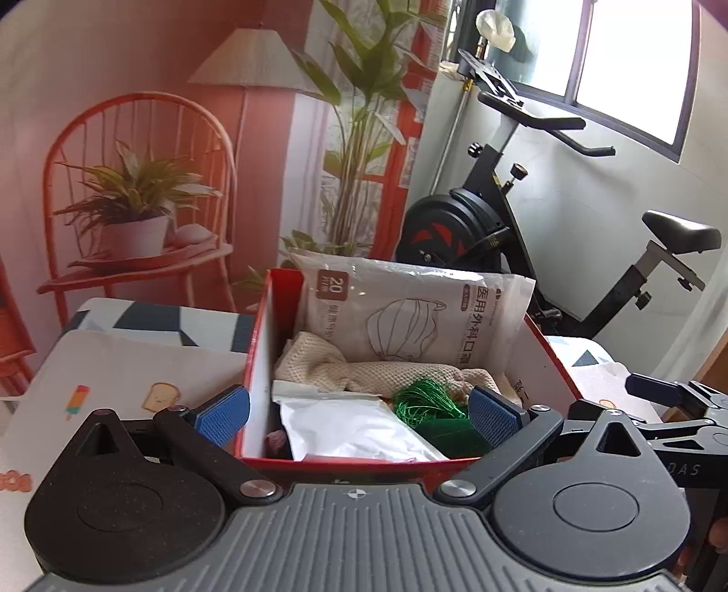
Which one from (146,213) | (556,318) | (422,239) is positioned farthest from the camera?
(422,239)

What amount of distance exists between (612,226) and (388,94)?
77.6cm

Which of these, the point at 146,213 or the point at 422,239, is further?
the point at 422,239

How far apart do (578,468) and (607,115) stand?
1279 mm

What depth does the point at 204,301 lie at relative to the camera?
0.709 metres

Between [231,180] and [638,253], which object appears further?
[638,253]

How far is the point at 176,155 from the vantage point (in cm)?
49.9

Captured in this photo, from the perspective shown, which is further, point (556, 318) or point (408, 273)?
point (556, 318)

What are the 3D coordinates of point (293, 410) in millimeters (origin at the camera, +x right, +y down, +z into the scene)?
(-51, 80, 259)

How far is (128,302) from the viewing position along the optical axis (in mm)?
433

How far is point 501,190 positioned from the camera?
0.900 metres

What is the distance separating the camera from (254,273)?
753mm

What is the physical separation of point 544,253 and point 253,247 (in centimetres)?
94.7

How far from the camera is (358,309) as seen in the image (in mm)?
328

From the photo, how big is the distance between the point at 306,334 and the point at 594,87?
129.9cm

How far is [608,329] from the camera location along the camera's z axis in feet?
3.013

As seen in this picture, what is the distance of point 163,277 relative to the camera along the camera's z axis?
0.613m

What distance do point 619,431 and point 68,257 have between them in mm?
738

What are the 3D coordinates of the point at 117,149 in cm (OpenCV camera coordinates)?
(-40.7, -26.9, 42.0)

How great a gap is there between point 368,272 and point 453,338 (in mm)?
124

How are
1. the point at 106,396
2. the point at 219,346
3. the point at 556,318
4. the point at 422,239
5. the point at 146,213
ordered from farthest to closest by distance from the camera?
the point at 422,239 → the point at 556,318 → the point at 146,213 → the point at 219,346 → the point at 106,396

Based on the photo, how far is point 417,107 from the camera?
709 mm

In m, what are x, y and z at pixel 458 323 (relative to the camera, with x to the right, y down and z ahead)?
(0.110, 0.016, 0.361)
